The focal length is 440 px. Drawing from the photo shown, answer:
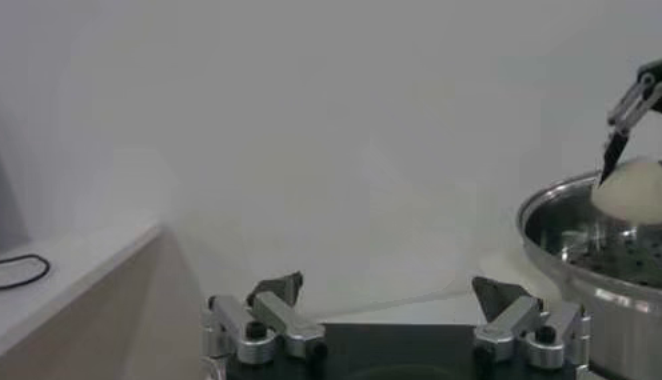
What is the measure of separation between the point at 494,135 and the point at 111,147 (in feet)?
1.875

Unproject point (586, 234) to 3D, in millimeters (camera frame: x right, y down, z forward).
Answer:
(261, 45, 426)

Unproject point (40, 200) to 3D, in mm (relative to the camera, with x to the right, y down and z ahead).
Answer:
(-447, 16, 720)

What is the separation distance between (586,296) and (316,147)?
445 millimetres

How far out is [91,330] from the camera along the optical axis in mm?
781

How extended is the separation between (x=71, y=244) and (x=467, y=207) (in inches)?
23.00

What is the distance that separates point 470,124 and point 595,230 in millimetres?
250

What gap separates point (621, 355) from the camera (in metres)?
0.263

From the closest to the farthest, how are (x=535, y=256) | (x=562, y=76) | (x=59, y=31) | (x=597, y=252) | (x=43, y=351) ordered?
(x=535, y=256) → (x=597, y=252) → (x=562, y=76) → (x=59, y=31) → (x=43, y=351)

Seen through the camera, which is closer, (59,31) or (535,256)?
(535,256)

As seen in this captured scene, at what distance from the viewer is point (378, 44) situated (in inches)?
23.93

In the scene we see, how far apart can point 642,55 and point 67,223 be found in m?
0.897

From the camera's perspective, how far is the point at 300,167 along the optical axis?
66.7cm

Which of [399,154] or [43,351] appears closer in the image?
[399,154]

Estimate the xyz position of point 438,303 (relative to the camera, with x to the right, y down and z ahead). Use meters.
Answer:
(0.166, 0.174, 0.668)

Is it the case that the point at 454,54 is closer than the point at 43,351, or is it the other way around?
the point at 454,54

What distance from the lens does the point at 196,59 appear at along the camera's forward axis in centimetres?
63.9

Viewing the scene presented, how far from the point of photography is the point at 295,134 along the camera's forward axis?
2.146ft

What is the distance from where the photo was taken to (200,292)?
2.438ft

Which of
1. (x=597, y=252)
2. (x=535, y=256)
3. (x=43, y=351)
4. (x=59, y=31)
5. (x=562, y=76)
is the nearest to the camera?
(x=535, y=256)

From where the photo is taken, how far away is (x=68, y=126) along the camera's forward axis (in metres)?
0.683

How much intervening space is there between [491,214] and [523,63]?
227 mm

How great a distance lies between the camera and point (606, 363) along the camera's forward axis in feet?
0.905
